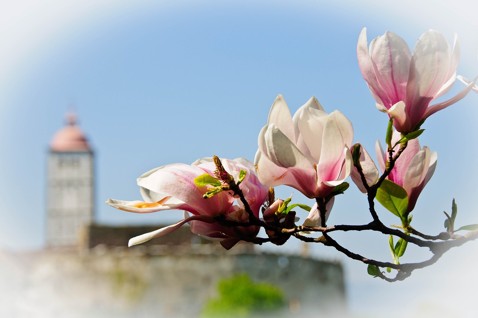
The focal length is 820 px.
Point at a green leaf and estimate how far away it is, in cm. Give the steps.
Position in the image: (393, 198)
Endpoints: (382, 182), (404, 214)
Size in pixels = √((404 - 382)² + (214 - 182)²) = 39 px
Real size ≈ 3.9 cm
Depth = focal length · real size / size in pixels = 820 · 3.9 / 39 = 82.0 cm
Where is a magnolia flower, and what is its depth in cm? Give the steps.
Position in the image: (194, 202)
Endpoints: (109, 199), (265, 199)
Size in pixels = 265 - 109 = 156 px
Real size ≈ 14.8 cm
Depth = focal length · real size / size in pixels = 820 · 14.8 / 156 = 77.8 cm
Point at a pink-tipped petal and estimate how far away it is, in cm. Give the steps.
Position in the image: (427, 73)
Endpoints: (412, 125), (438, 32)
Size in pixels = √((438 - 412)² + (125 - 32)²) = 97 px
Real size ≈ 8.8 cm
Depth = focal length · real size / size in pixels = 820 · 8.8 / 97 = 74.4 cm
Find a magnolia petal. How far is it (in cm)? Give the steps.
Position in the image: (185, 187)
Endpoints: (146, 173), (230, 206)
Size in pixels = √((230 - 146)² + (206 - 173)²) = 90 px
Real size ≈ 8.4 cm
Depth = focal length · real size / size in pixels = 820 · 8.4 / 90 = 76.5 cm
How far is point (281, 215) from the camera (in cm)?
79.7
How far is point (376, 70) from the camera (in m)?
0.76
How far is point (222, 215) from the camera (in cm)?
77.8
